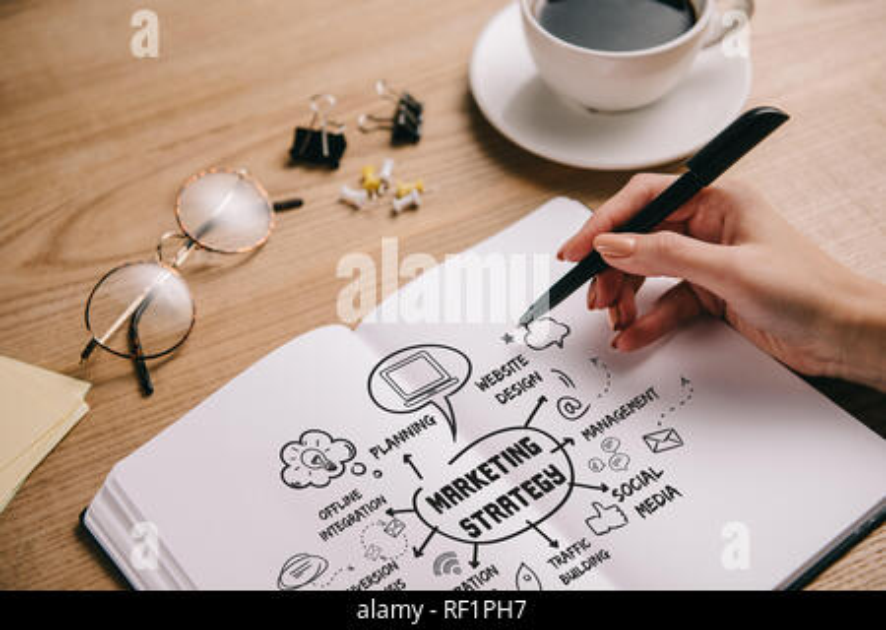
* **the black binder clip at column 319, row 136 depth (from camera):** 559 mm
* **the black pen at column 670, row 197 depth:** 473 mm
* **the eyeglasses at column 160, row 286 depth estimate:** 517 mm
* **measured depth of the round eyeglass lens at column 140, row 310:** 511 mm
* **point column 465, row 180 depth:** 549 mm
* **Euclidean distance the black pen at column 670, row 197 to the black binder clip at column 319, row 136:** 185 mm
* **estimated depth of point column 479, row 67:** 576 mm
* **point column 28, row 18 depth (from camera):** 632 mm
